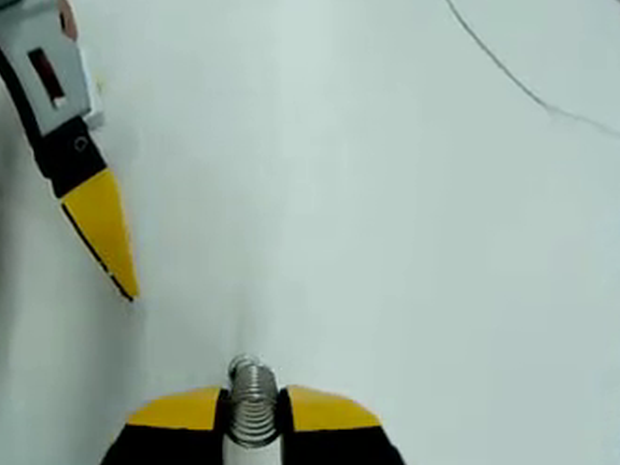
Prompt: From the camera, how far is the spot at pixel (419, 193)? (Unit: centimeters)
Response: Estimated at 24.4 centimeters.

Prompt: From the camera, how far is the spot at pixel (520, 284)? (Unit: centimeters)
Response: Estimated at 24.2 centimeters.

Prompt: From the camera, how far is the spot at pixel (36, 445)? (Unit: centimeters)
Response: Estimated at 15.2 centimeters.

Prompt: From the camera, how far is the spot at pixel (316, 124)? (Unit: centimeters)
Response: Estimated at 24.3 centimeters.

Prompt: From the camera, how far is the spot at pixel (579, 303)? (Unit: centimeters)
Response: Estimated at 25.1 centimeters.

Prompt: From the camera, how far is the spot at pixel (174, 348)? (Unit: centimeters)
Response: Estimated at 18.7 centimeters.

